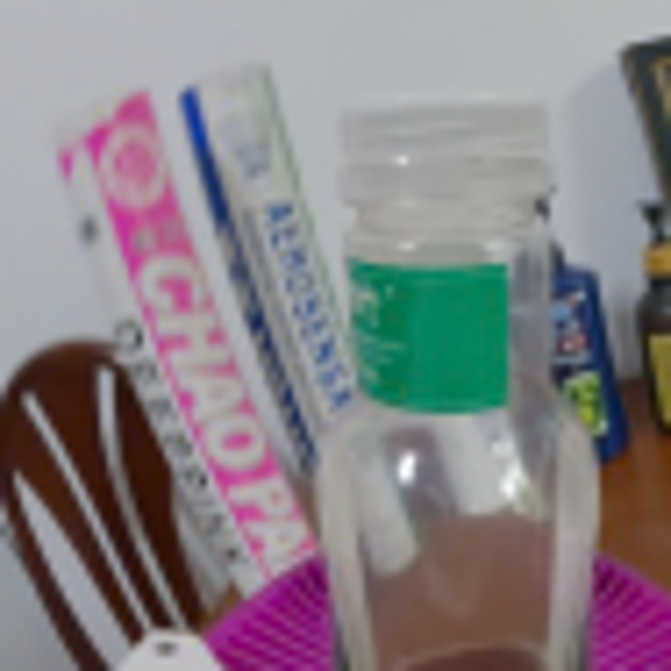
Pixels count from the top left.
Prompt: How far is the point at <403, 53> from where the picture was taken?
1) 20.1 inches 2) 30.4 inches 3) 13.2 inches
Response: 1)

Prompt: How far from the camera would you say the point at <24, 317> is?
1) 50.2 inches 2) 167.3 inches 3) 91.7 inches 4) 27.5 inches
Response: 4)

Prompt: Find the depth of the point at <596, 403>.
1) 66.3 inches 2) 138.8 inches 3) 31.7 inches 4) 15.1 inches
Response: 4)

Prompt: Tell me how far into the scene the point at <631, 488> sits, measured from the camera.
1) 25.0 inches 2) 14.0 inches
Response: 2)

